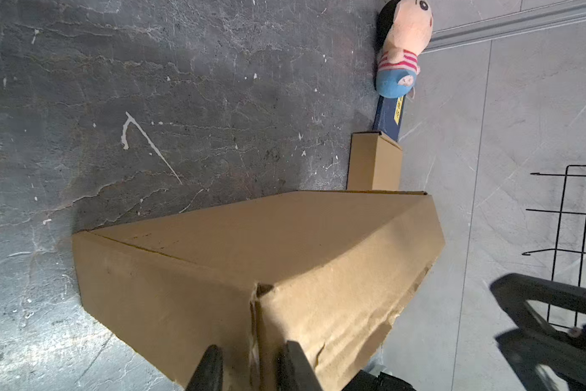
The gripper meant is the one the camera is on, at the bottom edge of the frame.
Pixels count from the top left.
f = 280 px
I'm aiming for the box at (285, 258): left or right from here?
right
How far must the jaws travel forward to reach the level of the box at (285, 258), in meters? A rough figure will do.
approximately 0.03 meters
